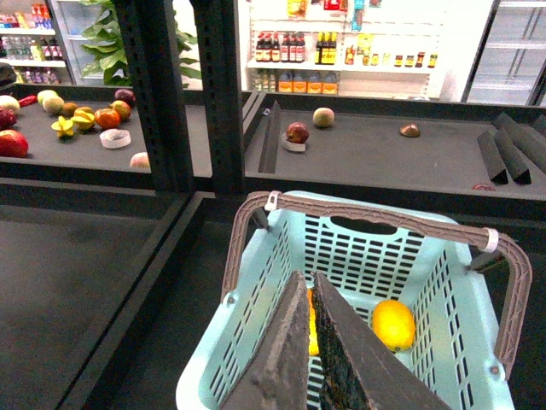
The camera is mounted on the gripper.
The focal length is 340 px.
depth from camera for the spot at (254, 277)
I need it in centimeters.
43.6

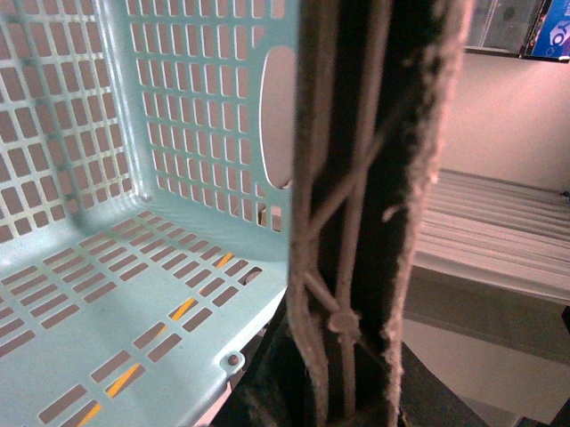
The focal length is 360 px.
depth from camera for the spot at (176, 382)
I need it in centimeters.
19.7

